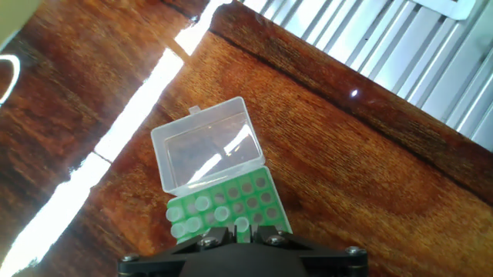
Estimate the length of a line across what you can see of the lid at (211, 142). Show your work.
Real span ~ 15.2 cm
Edges: (158, 162), (252, 128)
Span in the image = sqrt((252 - 158)**2 + (162 - 128)**2) = 100 px
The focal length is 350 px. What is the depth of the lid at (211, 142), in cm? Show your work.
Distance from the camera = focal length * real span / span in the image = 350 * 15.2 / 100 = 53.2 cm
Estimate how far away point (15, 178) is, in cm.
59.4
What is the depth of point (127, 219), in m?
0.557
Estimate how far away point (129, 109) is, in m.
0.579
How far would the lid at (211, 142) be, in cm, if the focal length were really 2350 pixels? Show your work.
Distance from the camera = focal length * real span / span in the image = 2350 * 15.2 / 100 = 357.2 cm
